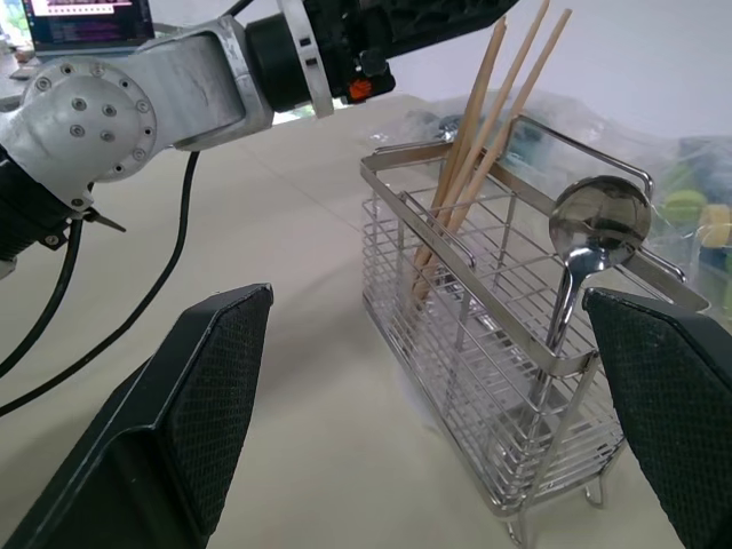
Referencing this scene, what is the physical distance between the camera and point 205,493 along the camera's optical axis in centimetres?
6.7

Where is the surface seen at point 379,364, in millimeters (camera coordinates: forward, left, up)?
(346, -16, -70)

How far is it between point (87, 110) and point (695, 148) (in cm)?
54.1

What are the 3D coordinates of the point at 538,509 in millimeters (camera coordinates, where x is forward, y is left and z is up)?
(253, -102, -134)

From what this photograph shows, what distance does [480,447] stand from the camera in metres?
0.279

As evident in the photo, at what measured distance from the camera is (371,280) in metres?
0.382

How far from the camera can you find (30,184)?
0.208 metres

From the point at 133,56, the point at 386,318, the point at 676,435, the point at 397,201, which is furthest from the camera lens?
the point at 386,318

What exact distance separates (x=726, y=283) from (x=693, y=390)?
1.307 ft

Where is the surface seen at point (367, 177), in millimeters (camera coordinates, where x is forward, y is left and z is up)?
(296, -6, 63)

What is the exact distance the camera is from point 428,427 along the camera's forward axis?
30.1 centimetres

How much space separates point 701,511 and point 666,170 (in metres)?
0.476

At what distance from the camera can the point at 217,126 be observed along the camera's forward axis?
0.741 feet

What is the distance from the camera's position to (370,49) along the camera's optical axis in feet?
0.726

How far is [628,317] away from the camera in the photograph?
3.42 inches

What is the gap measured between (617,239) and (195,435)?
0.670ft

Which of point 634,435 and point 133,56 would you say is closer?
point 634,435

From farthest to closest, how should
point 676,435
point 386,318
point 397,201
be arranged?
point 386,318 > point 397,201 > point 676,435

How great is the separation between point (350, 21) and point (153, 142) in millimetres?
113

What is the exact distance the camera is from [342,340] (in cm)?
36.8

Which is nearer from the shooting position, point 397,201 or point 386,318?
point 397,201

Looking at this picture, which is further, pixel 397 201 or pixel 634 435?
pixel 397 201

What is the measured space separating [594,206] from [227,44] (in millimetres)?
189
